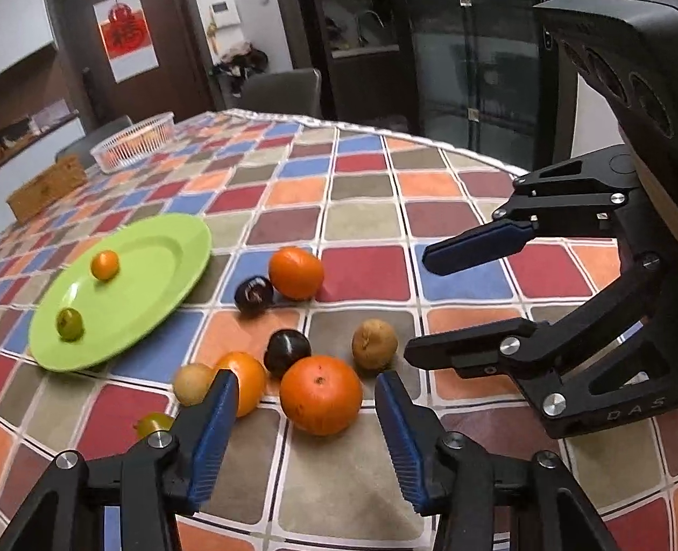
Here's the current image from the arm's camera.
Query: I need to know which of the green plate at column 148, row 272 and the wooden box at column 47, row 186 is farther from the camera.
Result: Probably the wooden box.
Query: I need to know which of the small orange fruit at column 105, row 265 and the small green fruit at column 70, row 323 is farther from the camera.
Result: Probably the small orange fruit.
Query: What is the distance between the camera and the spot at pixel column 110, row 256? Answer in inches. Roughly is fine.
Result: The camera is 11 inches from the spot at pixel column 110, row 256.
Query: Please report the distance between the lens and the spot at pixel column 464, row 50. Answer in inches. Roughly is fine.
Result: Roughly 41 inches.
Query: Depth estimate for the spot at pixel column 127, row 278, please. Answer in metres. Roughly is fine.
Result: It's about 0.29 metres away.
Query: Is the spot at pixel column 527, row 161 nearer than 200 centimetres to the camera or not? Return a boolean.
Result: true
